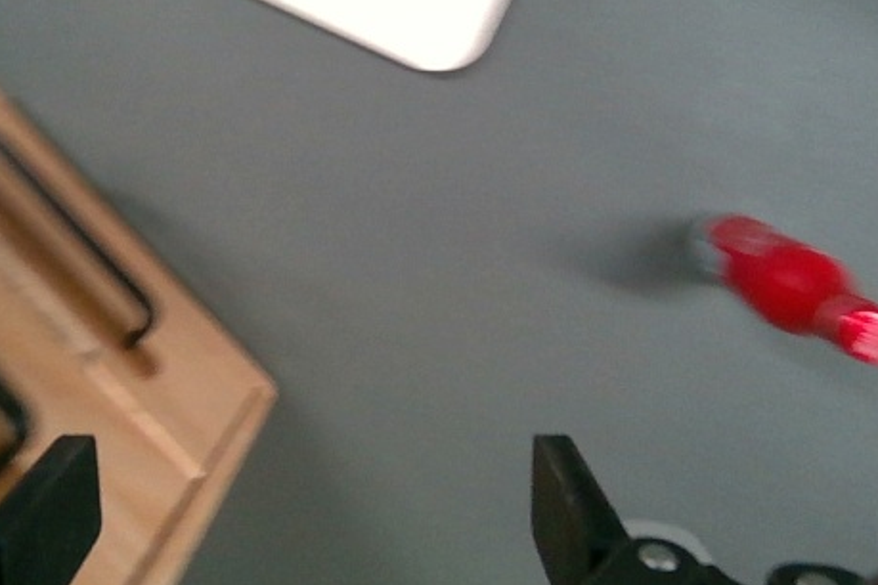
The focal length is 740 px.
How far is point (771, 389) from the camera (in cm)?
55.3
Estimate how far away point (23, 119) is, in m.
0.577
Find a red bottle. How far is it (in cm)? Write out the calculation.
Location: (796, 285)
Edge pixels: (782, 327), (819, 253)
Apparent size = sqrt((819 - 782)^2 + (327 - 253)^2) = 83 px
Actual size: about 4.9 cm
Distance from the camera = focal length * actual size / apparent size = 740 * 4.9 / 83 = 43.7 cm
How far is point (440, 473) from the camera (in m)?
0.591
